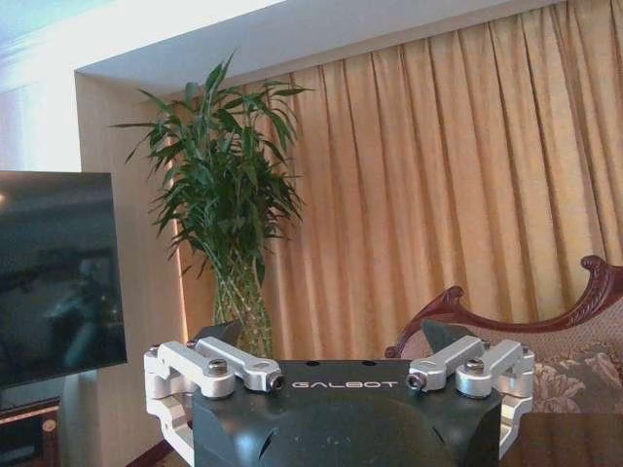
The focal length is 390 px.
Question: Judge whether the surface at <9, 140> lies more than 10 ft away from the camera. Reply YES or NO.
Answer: NO

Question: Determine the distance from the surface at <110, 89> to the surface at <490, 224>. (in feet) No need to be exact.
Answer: 8 ft

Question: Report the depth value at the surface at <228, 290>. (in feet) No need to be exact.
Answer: 6 ft

